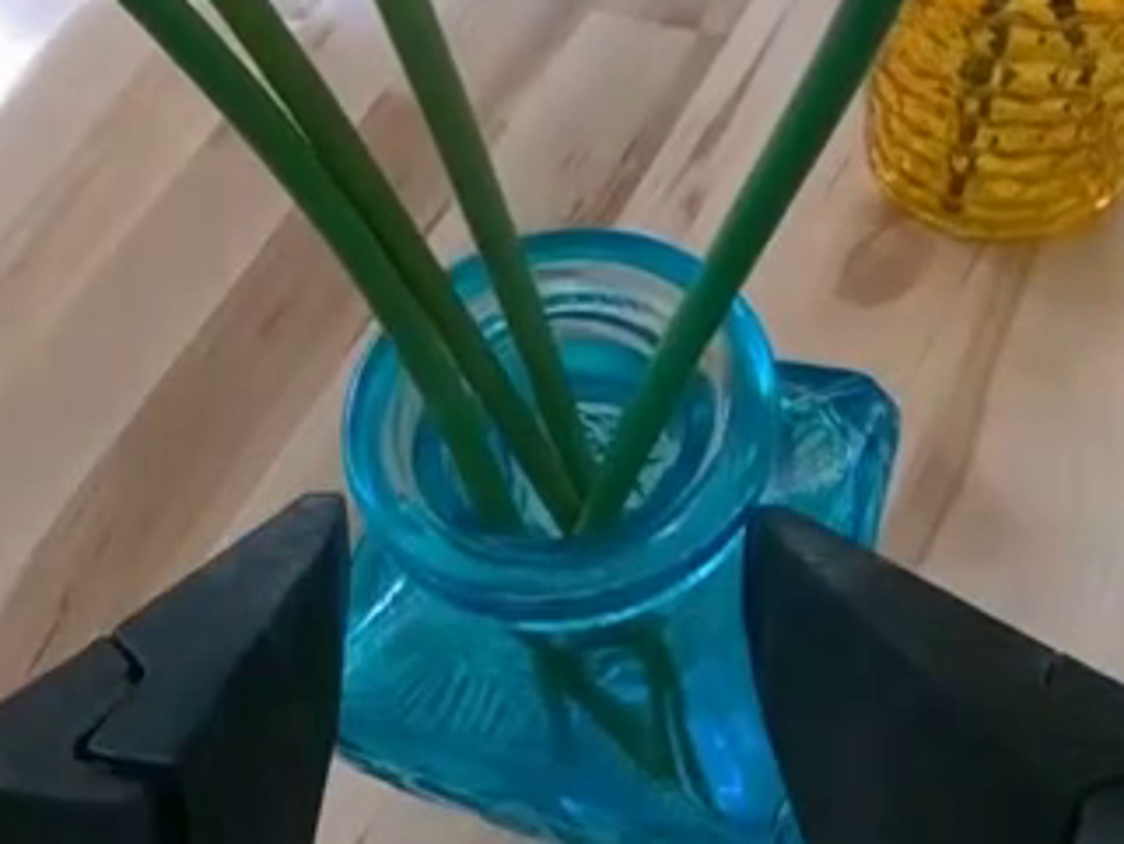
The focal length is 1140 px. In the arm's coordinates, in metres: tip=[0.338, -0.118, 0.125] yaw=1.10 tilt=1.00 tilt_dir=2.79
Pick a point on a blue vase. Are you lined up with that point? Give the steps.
Blue vase: at (547, 688)
Going straight down, the gripper lands at: (564, 559)
Error right in the image ≈ -0.006 m
Error up in the image ≈ -0.002 m
Image right, in the arm's axes = (cos(yaw), sin(yaw)) = (cos(1.10), sin(1.10)) = (0.454, 0.891)
Image up, in the arm's axes = (-sin(yaw), cos(yaw)) = (-0.891, 0.454)
Move = error right × image right + error up × image up = -0.006 × (0.454, 0.891) + (-0.002) × (-0.891, 0.454) = (-0.001, -0.006) m
New position = tip + move = (0.338, -0.118) + (-0.001, -0.006) = (0.337, -0.124) m
Length of the move = √((-0.001)² + (-0.006)²) = 0.006 m
Lined up (within 0.02 m)? 0.006 < 0.02, so yes
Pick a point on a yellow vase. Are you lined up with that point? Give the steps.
Yellow vase: at (1055, 19)
Going straight down, the gripper lands at: (564, 559)
Error right in the image ≈ 0.093 m
Error up in the image ≈ 0.127 m
Image right, in the arm's axes = (cos(yaw), sin(yaw)) = (cos(1.10), sin(1.10)) = (0.454, 0.891)
Image up, in the arm's axes = (-sin(yaw), cos(yaw)) = (-0.891, 0.454)
Move = error right × image right + error up × image up = 0.093 × (0.454, 0.891) + 0.127 × (-0.891, 0.454) = (-0.071, 0.141) m
New position = tip + move = (0.338, -0.118) + (-0.071, 0.141) = (0.267, 0.023) m
Length of the move = √((-0.071)² + 0.141²) = 0.158 m
Lined up (within 0.02 m)? 0.158 ≥ 0.02, so no
